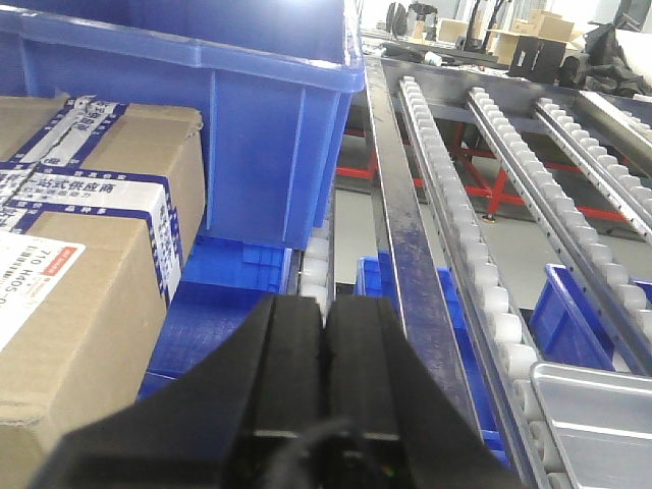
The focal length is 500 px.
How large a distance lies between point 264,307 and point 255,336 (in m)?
0.01

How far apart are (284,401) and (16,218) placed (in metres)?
0.24

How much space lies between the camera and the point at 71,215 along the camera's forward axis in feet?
0.89

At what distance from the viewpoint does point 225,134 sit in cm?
38.2

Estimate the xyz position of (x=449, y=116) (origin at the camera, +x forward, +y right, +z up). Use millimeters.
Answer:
(1011, 271, 211)

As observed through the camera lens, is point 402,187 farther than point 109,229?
Yes

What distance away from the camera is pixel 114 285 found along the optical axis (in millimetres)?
241

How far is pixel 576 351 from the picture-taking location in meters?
0.97

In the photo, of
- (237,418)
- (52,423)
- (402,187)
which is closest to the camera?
(237,418)

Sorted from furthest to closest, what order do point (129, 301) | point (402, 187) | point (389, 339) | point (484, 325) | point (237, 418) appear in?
point (402, 187), point (484, 325), point (129, 301), point (389, 339), point (237, 418)

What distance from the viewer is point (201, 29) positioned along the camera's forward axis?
2.414 feet

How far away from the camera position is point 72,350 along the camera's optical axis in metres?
0.20

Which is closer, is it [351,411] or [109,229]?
[351,411]

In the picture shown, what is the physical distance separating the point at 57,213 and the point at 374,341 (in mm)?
231

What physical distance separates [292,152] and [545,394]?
26.3 cm

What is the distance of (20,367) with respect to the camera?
0.638 feet

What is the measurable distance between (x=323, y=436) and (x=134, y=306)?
22.0 cm

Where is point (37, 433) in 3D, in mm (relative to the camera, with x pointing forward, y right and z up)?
(181, -98, -75)

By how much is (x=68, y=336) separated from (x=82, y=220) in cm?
8.0

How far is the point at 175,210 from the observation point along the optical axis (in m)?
0.33

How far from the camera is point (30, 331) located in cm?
20.9

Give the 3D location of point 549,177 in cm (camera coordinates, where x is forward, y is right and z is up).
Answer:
(71.6, 33.2, 6.2)

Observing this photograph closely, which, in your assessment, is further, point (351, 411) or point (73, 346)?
point (73, 346)
